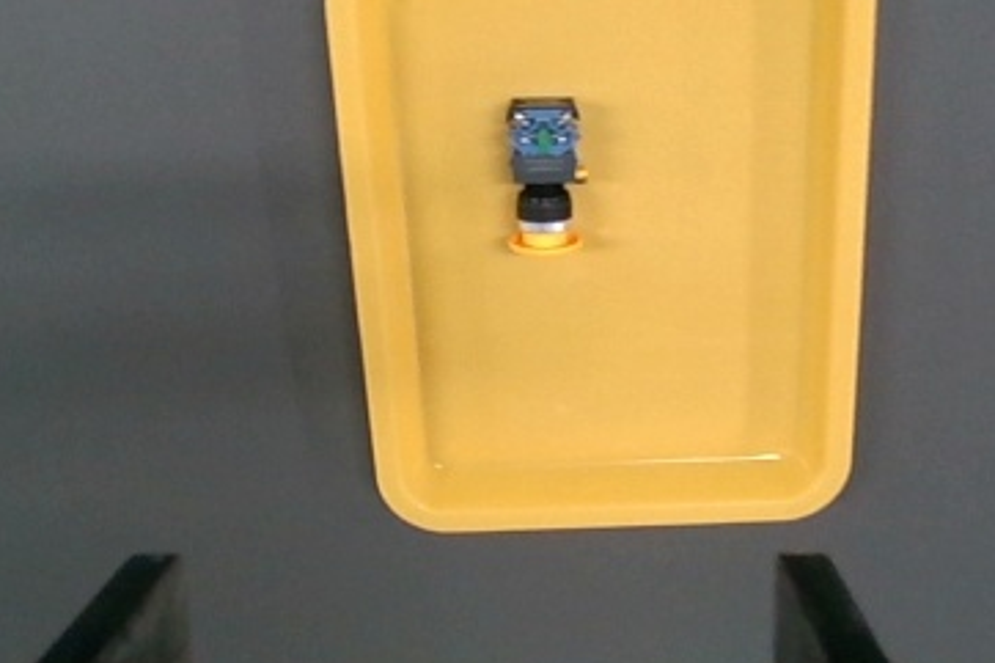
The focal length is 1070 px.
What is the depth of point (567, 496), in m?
0.610
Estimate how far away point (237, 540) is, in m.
0.645
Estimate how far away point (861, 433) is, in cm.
61.6
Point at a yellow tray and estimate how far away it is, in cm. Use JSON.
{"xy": [652, 375], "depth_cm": 60.5}
